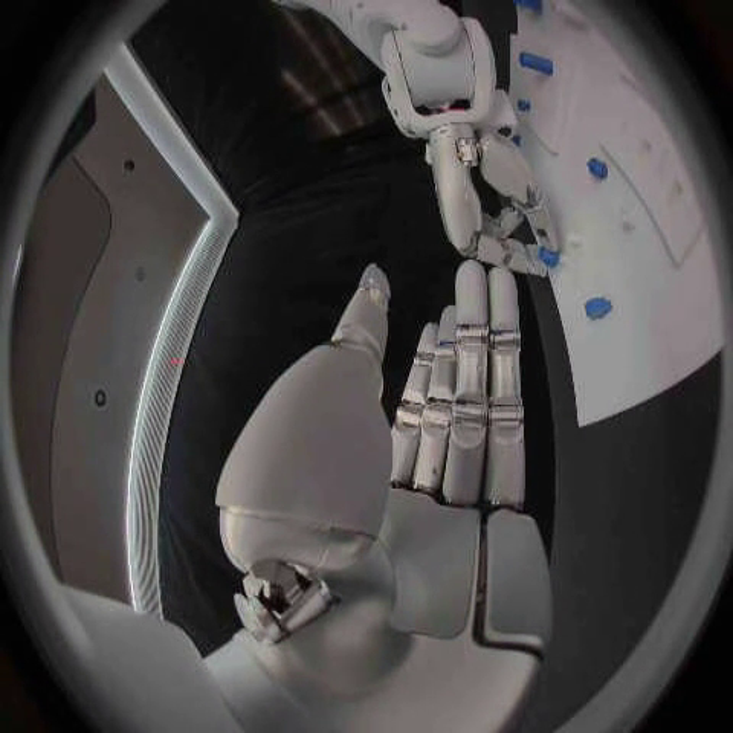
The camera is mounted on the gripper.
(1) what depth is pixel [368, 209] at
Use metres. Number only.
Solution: 1.004
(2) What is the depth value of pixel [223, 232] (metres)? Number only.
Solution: 1.290
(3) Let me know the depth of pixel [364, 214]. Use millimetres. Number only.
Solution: 1002
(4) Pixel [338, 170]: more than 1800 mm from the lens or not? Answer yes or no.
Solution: No
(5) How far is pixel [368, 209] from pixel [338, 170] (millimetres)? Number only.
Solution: 588
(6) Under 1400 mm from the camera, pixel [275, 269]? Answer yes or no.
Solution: Yes
